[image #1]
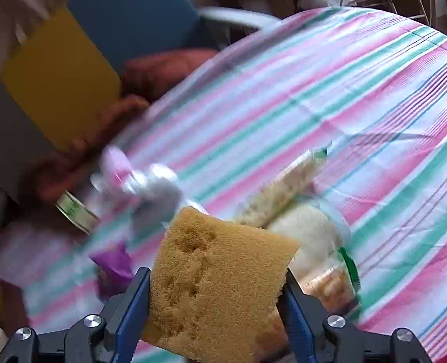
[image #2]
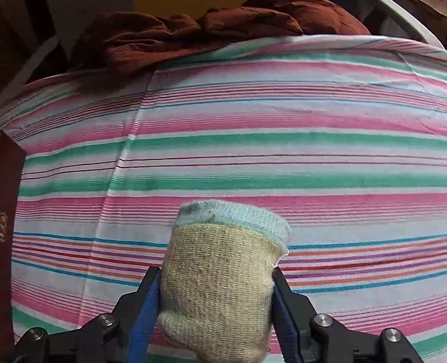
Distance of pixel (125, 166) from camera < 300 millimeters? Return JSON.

{"estimate": true}

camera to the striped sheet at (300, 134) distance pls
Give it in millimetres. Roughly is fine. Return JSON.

{"estimate_mm": 211}

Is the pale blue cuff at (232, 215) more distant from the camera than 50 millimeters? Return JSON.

{"estimate": true}

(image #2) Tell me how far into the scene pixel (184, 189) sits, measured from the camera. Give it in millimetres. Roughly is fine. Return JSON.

{"estimate_mm": 196}

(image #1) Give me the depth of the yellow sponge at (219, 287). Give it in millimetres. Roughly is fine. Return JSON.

{"estimate_mm": 95}

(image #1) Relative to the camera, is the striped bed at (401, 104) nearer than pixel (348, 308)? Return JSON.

{"estimate": false}

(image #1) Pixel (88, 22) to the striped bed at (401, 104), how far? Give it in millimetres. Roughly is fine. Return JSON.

{"estimate_mm": 941}

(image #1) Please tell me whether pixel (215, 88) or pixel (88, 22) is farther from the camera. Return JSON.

{"estimate": "pixel (88, 22)"}

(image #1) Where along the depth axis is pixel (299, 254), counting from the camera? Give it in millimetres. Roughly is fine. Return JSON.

{"estimate_mm": 155}

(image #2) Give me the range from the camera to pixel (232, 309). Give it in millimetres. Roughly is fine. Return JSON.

{"estimate_mm": 87}

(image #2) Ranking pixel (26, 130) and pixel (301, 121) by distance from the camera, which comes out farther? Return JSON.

{"estimate": "pixel (26, 130)"}

